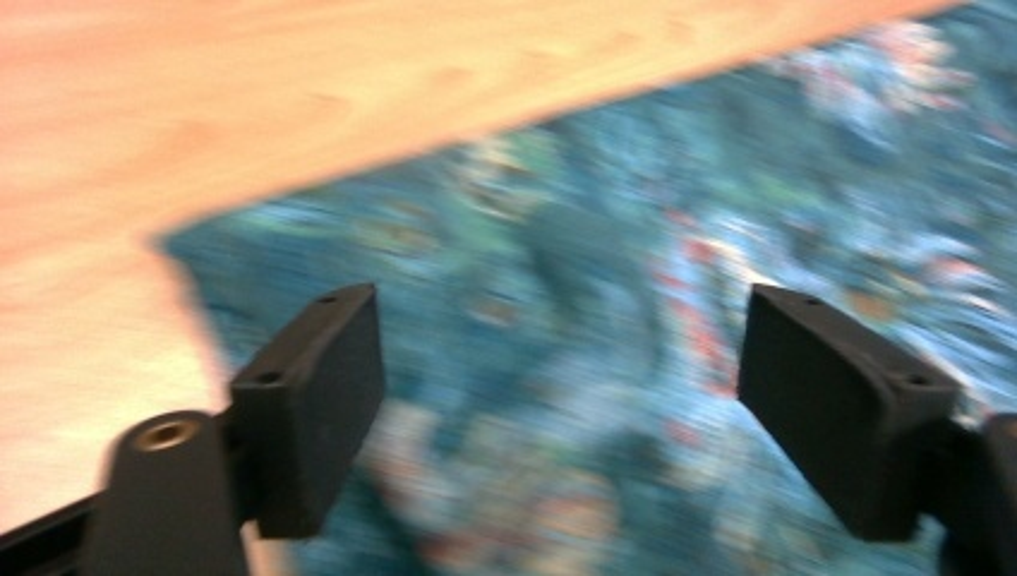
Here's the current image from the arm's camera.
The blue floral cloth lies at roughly 14cm from the camera.
